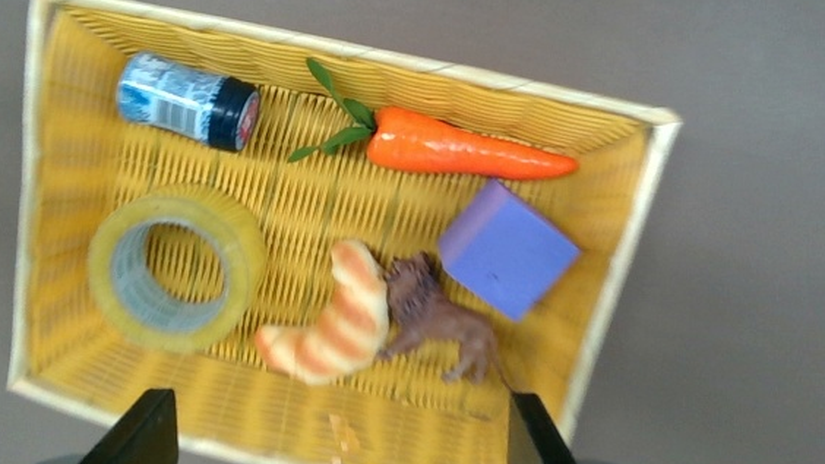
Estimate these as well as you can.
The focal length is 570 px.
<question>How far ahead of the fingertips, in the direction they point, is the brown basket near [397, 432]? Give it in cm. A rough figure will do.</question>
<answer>roughly 24cm</answer>
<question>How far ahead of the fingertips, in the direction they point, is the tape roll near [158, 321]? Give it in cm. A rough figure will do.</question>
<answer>roughly 23cm</answer>
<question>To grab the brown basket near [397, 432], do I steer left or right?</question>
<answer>right</answer>
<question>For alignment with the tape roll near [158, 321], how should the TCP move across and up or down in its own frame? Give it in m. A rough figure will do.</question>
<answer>left by 0.15m, then down by 0.05m</answer>
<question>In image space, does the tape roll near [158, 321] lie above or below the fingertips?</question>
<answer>above</answer>
